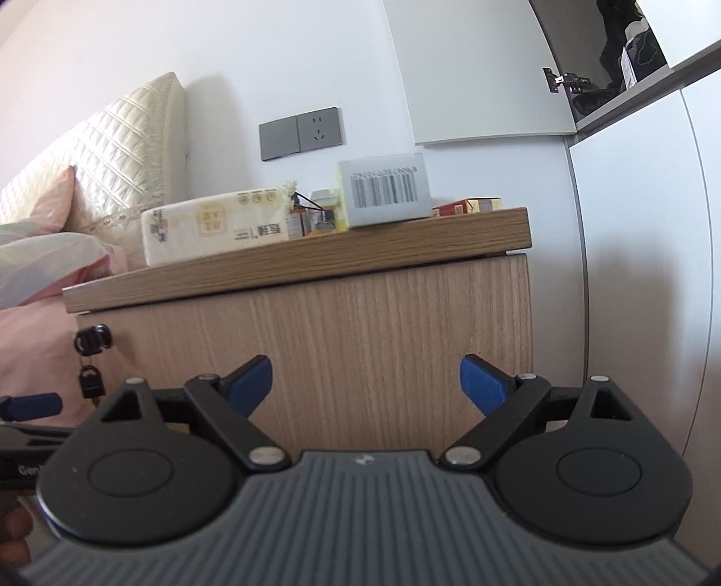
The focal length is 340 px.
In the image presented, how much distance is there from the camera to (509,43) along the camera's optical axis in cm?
53.4

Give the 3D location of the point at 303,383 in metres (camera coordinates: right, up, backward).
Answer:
(-0.042, -0.069, -0.213)

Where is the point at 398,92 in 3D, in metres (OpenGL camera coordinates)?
(0.065, 0.381, -0.605)

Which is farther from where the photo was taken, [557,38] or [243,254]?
[557,38]

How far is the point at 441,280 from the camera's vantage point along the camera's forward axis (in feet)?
0.64

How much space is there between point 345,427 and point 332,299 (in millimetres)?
91

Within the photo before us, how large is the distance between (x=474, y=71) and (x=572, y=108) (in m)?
0.22

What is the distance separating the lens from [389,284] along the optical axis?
19.8 centimetres

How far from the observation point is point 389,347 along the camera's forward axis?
20.4cm

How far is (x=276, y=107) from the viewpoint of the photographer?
2.072 ft

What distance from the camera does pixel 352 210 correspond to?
18.3cm

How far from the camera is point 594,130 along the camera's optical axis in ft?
1.63

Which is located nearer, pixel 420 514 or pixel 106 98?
pixel 420 514

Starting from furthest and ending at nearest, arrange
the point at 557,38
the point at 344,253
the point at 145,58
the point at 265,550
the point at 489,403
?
the point at 145,58, the point at 557,38, the point at 344,253, the point at 489,403, the point at 265,550

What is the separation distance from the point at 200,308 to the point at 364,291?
0.12 m

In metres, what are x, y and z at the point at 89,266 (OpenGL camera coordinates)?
(-0.436, 0.022, -0.396)

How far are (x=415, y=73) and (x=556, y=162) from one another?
0.34 m

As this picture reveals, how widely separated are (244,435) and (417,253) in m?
0.15

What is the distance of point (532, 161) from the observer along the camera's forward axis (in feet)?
1.93

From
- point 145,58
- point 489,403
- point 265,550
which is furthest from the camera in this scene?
point 145,58

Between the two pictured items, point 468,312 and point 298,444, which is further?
point 298,444

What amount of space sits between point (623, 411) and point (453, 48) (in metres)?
0.72

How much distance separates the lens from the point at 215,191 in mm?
662
